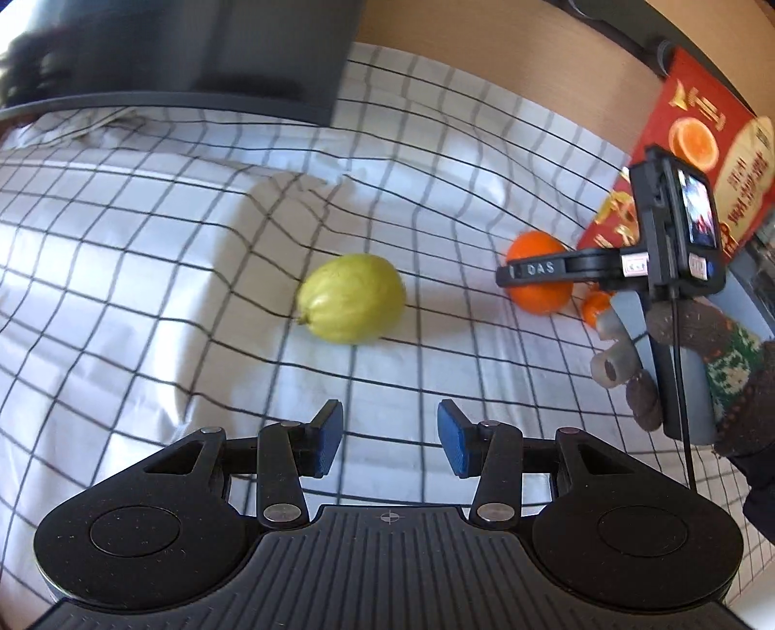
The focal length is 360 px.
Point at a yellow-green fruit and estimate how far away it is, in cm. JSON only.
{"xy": [351, 298], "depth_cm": 21.2}
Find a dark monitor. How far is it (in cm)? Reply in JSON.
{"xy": [194, 49], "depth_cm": 23.0}
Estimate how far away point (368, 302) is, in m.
0.215
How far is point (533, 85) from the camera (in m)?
0.363
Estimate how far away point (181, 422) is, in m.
0.168
